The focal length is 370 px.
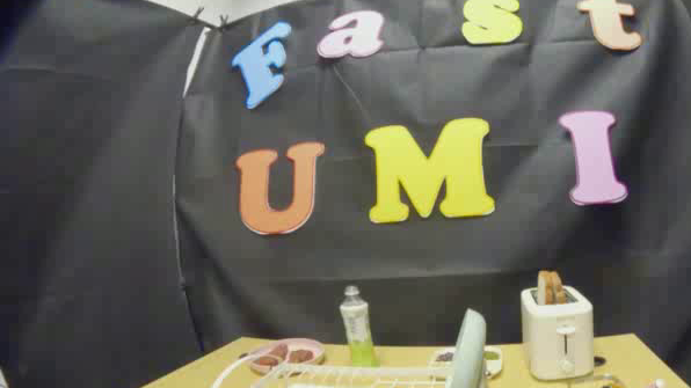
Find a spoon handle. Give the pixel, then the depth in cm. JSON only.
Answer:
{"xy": [661, 383], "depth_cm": 35.9}

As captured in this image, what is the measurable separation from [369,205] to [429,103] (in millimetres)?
382

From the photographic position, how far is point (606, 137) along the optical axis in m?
0.85

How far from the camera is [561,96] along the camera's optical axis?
0.92 metres

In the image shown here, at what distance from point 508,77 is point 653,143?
0.49m

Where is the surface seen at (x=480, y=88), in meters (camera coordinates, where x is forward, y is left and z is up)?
(1.017, -0.366, 0.367)

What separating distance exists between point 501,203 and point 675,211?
51.3cm

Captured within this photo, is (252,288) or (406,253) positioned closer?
(406,253)

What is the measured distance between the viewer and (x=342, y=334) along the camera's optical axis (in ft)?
3.44

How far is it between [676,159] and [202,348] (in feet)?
5.70

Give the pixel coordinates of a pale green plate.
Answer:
(463,374)

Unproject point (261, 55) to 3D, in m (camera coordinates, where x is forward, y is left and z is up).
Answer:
(1.365, 0.395, 0.619)

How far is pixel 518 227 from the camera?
905 mm

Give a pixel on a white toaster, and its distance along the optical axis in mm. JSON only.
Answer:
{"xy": [557, 332], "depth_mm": 533}

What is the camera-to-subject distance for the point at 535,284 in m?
0.86

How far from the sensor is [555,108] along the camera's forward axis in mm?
922

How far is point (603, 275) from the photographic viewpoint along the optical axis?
2.602ft

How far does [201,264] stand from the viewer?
1.26 meters

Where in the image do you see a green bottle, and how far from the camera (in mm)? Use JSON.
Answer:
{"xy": [357, 329], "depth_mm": 772}

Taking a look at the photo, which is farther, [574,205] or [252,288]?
[252,288]

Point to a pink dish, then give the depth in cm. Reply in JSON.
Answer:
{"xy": [284, 354], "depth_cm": 86.7}
